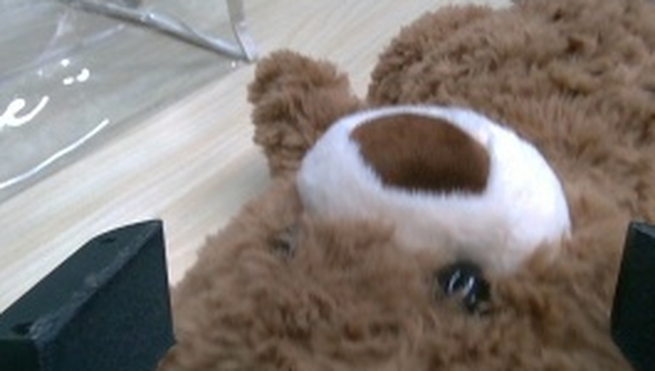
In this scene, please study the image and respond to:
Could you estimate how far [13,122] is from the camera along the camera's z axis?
0.319 meters

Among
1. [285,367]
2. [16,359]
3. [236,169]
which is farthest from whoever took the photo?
[236,169]

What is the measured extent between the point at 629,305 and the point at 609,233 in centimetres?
3.9

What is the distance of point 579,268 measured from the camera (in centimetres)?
11.0

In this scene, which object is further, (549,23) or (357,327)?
(549,23)

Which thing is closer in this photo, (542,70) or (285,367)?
(285,367)

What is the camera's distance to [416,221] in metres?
0.115

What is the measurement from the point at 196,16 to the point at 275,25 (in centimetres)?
7.6

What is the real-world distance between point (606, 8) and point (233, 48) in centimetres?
26.4

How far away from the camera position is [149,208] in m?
0.267

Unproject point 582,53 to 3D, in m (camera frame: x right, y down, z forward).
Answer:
(0.085, -0.044, 0.179)

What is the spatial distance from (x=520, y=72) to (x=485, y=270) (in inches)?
3.59

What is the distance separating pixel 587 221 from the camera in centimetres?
12.4

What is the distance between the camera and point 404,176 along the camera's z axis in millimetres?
119

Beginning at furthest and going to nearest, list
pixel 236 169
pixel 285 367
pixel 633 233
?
pixel 236 169
pixel 285 367
pixel 633 233

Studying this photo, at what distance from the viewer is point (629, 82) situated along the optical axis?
0.554ft

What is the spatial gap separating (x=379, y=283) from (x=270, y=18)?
38.5 centimetres

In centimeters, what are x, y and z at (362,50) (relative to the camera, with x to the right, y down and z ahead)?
(2.7, -10.3, 41.5)

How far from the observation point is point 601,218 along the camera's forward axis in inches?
4.95

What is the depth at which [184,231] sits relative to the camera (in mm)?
256

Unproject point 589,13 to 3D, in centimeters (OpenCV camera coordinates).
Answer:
(9.4, -6.1, 19.1)

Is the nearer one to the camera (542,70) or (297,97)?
(542,70)

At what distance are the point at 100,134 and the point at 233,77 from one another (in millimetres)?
99
